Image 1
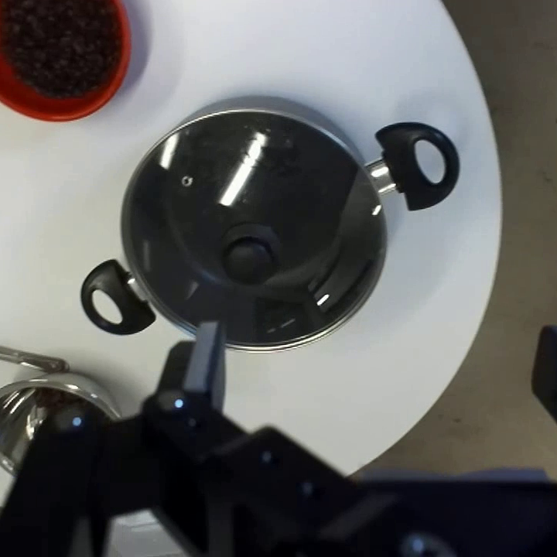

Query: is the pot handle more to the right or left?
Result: Left.
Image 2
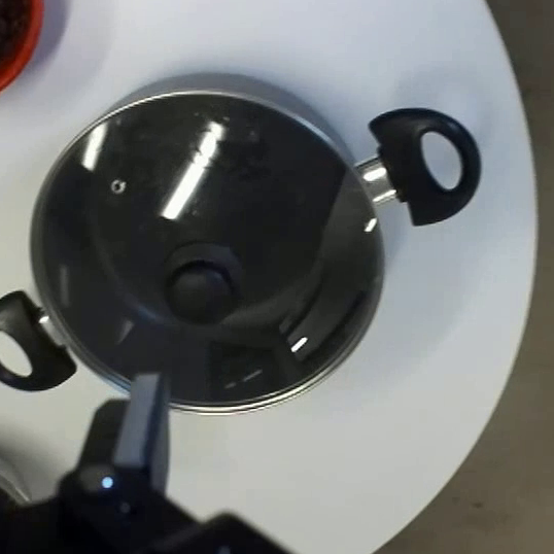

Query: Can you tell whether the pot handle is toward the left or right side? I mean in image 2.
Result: Left.
